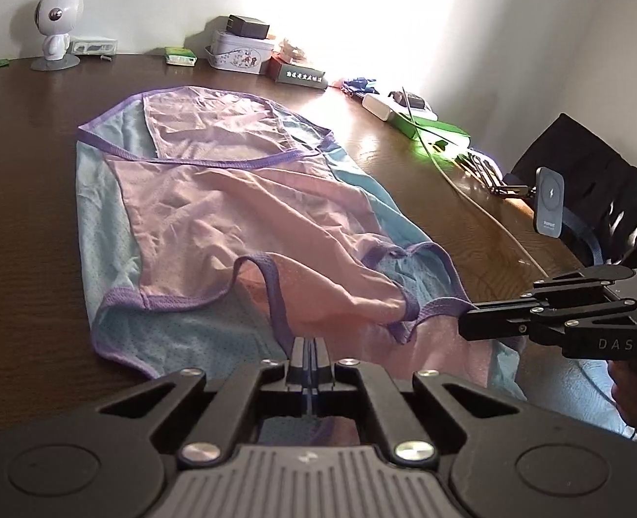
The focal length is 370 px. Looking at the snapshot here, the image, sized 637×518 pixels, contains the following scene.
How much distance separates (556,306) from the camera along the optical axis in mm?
211

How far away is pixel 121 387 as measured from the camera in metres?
0.153

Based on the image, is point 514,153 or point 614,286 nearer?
point 614,286

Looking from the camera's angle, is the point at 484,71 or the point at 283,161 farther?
the point at 484,71

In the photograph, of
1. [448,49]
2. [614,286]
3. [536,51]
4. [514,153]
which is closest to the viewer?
[614,286]

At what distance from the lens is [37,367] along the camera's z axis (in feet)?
0.455

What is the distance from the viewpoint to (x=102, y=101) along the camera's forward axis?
0.356 meters

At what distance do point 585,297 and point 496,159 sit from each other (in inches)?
44.64

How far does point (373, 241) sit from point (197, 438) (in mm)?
237

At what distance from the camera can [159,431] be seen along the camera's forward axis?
0.064 m

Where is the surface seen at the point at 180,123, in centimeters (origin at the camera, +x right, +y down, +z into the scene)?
(-15.2, -15.0, 36.4)

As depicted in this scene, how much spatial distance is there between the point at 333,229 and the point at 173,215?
0.126 metres

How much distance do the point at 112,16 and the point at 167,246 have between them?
550 mm

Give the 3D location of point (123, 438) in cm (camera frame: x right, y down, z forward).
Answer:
(-3.8, 3.5, 5.8)

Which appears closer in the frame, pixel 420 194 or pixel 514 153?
pixel 420 194

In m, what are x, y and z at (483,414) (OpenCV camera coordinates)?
(0.040, 0.037, 0.076)

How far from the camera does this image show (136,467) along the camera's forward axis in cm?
5.0

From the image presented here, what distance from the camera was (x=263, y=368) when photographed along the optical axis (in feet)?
0.326

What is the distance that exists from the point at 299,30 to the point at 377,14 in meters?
0.184

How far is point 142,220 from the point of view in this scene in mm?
230

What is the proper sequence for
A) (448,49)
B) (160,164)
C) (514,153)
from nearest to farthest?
1. (160,164)
2. (448,49)
3. (514,153)

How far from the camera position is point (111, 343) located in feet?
0.541

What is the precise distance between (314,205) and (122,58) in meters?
0.481
